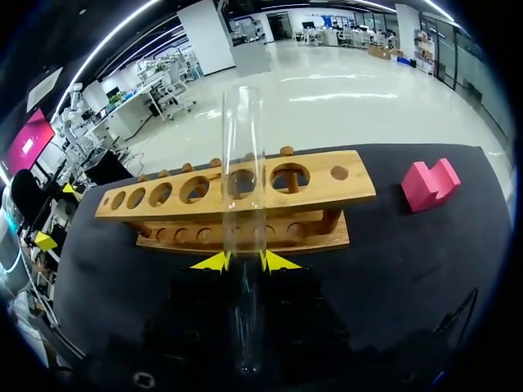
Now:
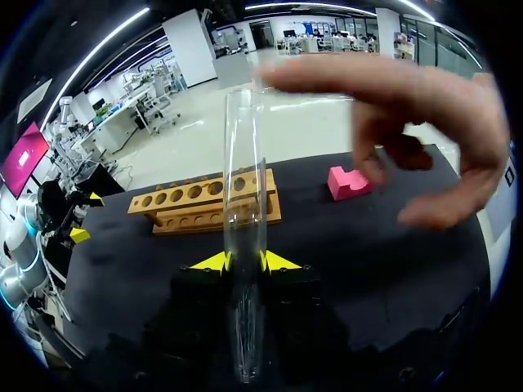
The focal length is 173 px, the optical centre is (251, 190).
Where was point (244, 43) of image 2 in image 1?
[262, 34]
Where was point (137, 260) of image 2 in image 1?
[118, 280]
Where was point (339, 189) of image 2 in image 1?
[426, 198]
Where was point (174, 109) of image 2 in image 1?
[190, 97]
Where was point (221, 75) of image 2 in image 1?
[238, 64]
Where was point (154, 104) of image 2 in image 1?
[169, 92]
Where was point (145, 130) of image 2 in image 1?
[159, 117]
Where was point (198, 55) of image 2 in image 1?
[215, 44]
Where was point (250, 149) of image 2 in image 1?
moved
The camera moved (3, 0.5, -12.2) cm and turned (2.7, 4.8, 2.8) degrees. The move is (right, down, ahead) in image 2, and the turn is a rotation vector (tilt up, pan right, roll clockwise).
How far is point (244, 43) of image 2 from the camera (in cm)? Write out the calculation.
In image 1: (262, 34)
Lens distortion: too large to triangulate
Estimated depth ≈ 428.6 cm
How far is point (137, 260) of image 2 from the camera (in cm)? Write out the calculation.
In image 1: (118, 280)
Lens distortion: too large to triangulate
Estimated depth ≈ 26.2 cm
